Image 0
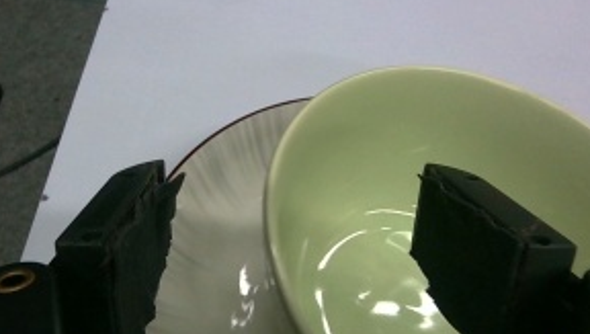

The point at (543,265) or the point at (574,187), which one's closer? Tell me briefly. The point at (543,265) is closer to the camera.
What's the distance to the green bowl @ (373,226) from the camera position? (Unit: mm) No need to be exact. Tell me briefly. Roughly 180mm from the viewpoint.
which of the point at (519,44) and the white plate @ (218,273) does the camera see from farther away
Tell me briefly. The farther one is the point at (519,44).
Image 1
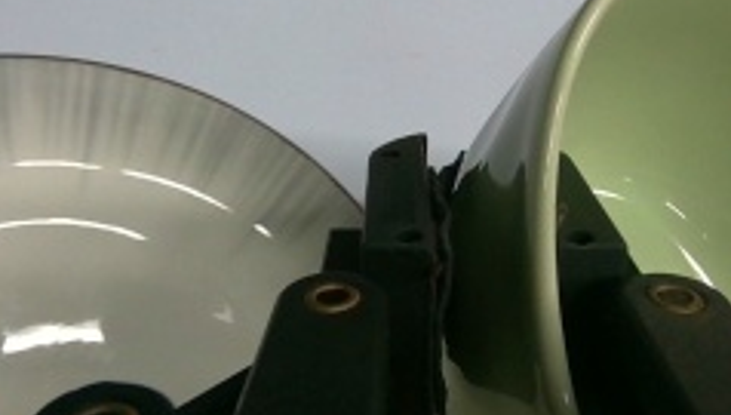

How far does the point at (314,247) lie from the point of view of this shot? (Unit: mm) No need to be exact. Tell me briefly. Its depth is about 198mm.
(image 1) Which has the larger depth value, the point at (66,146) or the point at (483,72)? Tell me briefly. The point at (483,72) is deeper.
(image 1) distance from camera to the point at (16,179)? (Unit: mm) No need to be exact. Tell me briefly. About 180mm from the camera.
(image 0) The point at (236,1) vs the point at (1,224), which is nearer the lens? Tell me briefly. That's the point at (236,1).
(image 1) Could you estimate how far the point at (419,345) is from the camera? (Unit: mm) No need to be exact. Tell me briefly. 80mm.
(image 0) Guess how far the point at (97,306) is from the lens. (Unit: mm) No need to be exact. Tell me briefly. I'd estimate 67mm.
